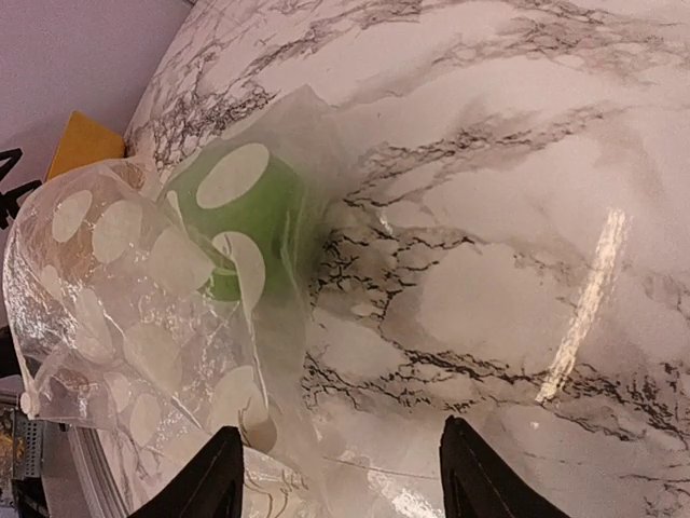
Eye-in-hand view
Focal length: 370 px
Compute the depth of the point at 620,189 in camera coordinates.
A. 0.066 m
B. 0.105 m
B.
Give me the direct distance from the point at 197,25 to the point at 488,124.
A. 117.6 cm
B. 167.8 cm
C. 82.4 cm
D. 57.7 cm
D.
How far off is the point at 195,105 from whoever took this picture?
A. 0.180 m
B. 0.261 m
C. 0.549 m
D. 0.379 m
D.
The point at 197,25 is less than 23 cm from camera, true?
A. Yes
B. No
B.
